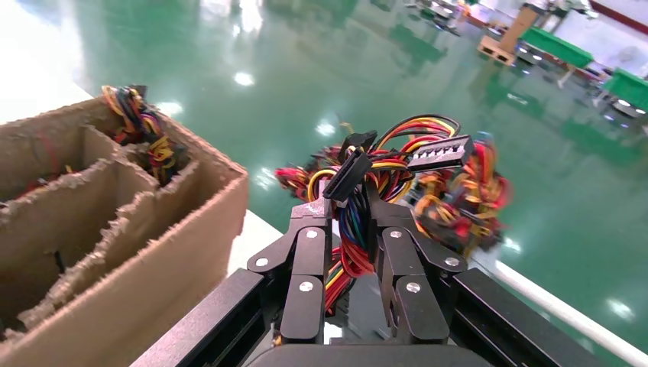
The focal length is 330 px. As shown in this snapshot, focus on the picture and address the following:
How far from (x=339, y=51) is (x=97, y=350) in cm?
341.5

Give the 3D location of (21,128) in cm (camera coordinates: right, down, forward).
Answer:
(-38.6, -7.4, 41.9)

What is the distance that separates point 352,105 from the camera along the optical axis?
273.4 centimetres

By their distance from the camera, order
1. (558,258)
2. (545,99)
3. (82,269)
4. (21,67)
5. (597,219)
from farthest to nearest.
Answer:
(545,99)
(597,219)
(558,258)
(21,67)
(82,269)

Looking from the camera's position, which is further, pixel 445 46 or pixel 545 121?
pixel 445 46

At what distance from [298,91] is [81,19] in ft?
5.382

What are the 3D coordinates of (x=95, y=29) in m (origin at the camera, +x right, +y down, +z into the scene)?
(-1.649, -1.124, 2.351)

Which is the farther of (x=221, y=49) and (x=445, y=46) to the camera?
(x=445, y=46)

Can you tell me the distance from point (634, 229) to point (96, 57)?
421.0 centimetres

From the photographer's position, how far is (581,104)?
4.370 metres

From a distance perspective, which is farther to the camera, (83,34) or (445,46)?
(445,46)

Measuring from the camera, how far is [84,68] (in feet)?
6.683

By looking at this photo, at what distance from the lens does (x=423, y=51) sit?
403.4 cm

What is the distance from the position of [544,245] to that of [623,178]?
1782 millimetres

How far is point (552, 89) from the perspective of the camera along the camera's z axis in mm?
4464

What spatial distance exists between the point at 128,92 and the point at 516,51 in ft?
18.103

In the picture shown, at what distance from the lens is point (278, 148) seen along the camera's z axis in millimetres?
2099

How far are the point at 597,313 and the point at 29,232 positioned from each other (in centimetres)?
263.7

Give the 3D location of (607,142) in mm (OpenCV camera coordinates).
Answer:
(3176, -506, 3736)

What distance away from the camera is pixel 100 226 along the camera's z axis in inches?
19.29

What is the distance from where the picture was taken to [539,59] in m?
4.782

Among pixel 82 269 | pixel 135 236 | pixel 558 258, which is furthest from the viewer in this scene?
pixel 558 258

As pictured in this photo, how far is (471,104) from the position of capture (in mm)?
3414
